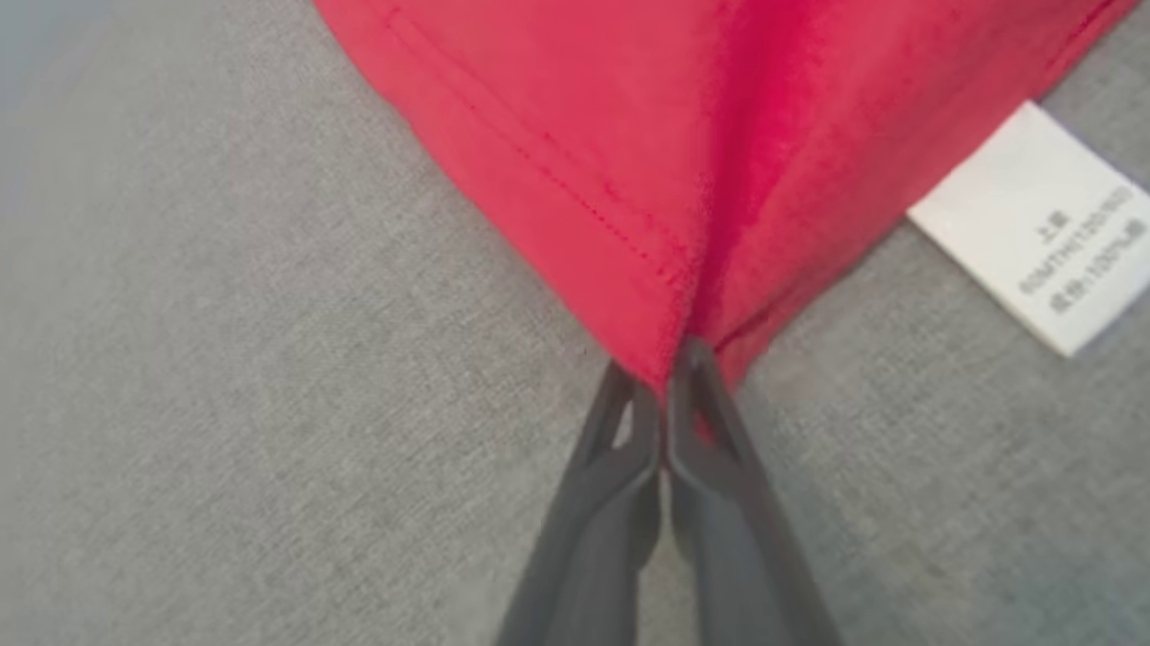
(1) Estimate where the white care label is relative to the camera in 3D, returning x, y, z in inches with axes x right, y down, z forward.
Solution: (2.1, -0.5, 4.1)
